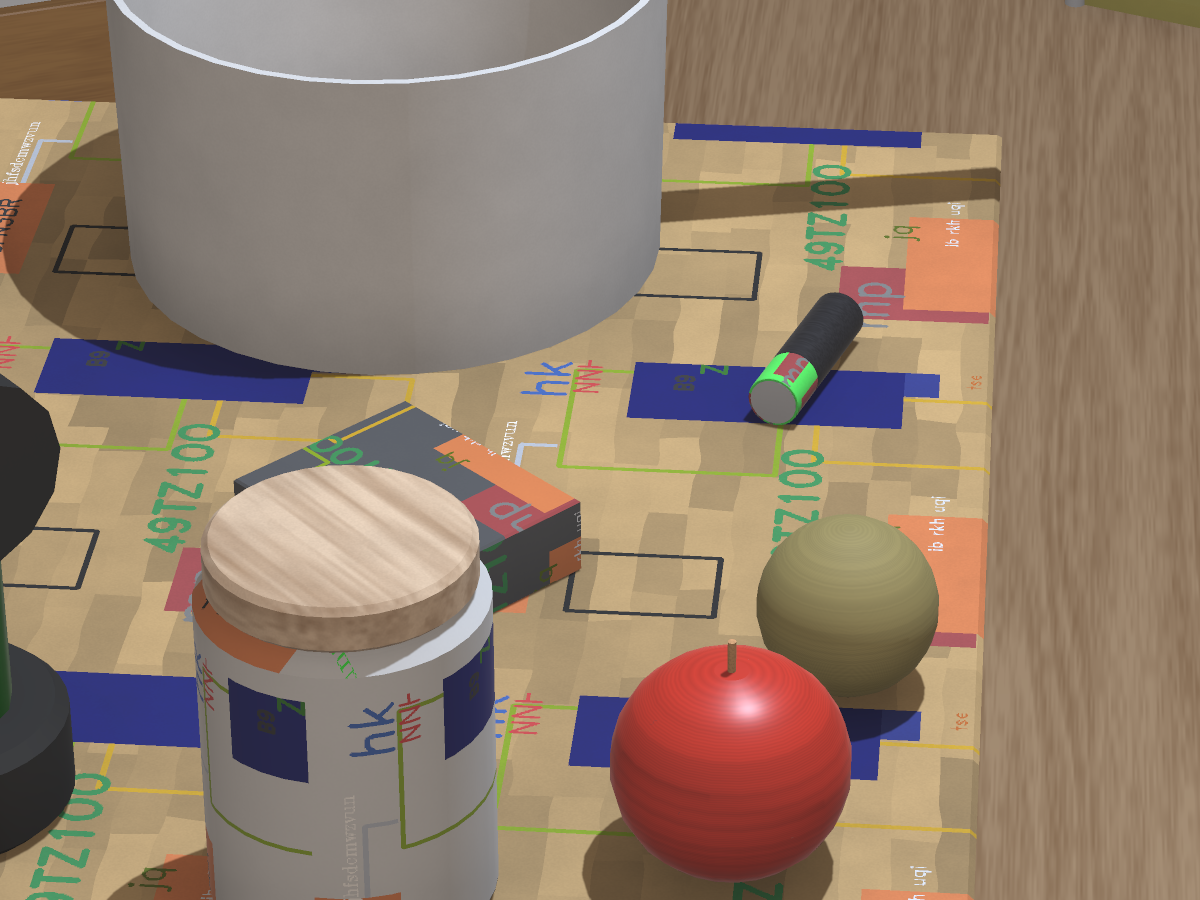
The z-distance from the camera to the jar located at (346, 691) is 4 feet.
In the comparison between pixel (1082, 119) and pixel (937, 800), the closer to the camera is pixel (937, 800).
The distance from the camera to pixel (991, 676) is 8 feet.
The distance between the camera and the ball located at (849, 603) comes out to 5 feet.
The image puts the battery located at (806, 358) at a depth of 5 feet.
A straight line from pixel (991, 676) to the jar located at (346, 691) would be 4 feet long.
